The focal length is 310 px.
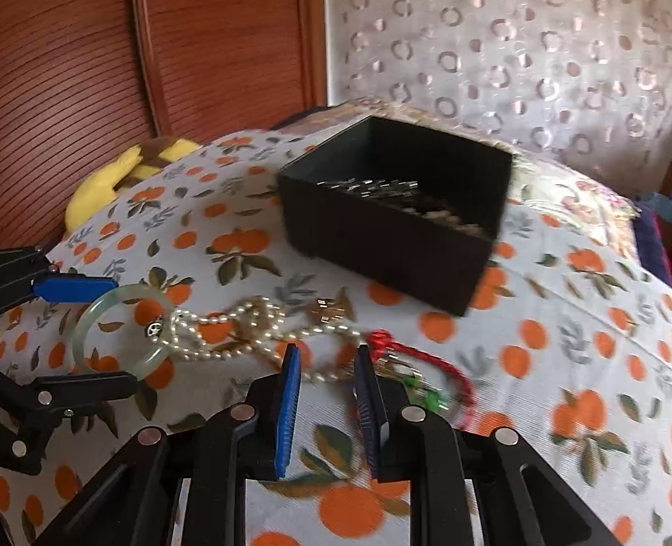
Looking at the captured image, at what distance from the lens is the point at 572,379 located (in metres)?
0.129

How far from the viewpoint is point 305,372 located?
5.72 inches

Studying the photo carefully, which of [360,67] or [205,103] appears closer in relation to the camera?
[205,103]

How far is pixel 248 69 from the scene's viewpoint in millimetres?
867

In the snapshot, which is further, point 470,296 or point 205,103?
point 205,103

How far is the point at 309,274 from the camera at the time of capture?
19.2 cm

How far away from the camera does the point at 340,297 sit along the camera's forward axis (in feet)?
0.586

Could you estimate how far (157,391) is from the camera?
13.5 centimetres

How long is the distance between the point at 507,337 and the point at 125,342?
23.0cm

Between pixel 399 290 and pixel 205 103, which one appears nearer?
pixel 399 290

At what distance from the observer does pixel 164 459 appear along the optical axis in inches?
2.29

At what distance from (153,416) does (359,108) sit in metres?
1.329

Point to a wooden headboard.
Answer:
[79,67]

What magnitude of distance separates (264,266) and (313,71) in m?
1.296

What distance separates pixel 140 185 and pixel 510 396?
0.400 metres

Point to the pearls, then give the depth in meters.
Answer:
(229, 324), 0.166 meters

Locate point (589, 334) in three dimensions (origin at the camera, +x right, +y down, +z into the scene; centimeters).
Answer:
(16.7, 3.9, 14.7)

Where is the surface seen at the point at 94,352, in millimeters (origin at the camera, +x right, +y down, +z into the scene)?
(-156, 51, 149)

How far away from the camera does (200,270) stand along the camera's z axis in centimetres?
19.8
